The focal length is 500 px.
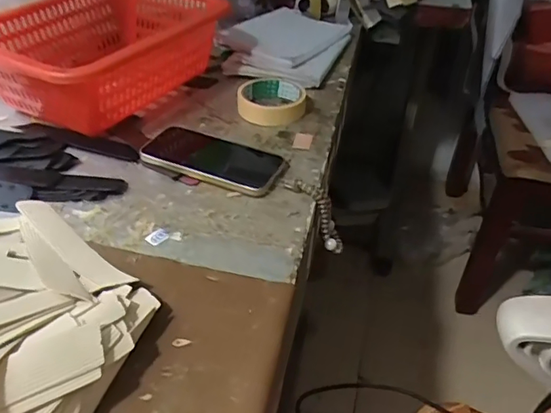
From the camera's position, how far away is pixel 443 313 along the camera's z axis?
137.1 centimetres

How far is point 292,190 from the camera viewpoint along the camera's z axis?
54.9 centimetres

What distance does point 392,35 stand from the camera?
39.26 inches

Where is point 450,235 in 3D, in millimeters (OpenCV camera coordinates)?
(542, 88, 1555)

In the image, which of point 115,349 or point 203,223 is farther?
point 203,223

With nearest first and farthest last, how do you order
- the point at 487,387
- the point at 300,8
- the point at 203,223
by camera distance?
the point at 203,223 → the point at 300,8 → the point at 487,387

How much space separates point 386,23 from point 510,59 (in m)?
0.398

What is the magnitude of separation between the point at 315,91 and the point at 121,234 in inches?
15.05

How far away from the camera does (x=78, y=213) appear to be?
516 mm

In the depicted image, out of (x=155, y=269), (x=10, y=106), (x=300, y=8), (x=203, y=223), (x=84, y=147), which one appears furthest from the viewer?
(x=300, y=8)

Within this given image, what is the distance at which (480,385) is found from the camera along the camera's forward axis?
4.158 ft

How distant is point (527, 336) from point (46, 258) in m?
0.439

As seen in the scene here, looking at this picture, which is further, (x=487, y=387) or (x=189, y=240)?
(x=487, y=387)

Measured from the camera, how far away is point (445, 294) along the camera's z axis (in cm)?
140.7

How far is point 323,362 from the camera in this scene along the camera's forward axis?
1236 millimetres

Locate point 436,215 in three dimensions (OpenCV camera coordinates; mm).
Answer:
(520, 29, 1627)

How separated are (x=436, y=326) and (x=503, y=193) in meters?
0.471

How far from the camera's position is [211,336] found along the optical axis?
1.314 feet

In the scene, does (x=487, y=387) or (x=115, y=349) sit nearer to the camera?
(x=115, y=349)

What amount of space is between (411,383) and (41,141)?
3.417 feet

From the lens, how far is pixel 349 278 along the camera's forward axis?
4.492 ft

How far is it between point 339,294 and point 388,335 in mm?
162

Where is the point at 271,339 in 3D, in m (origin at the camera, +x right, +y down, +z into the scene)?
(-0.003, 0.106, 0.400)
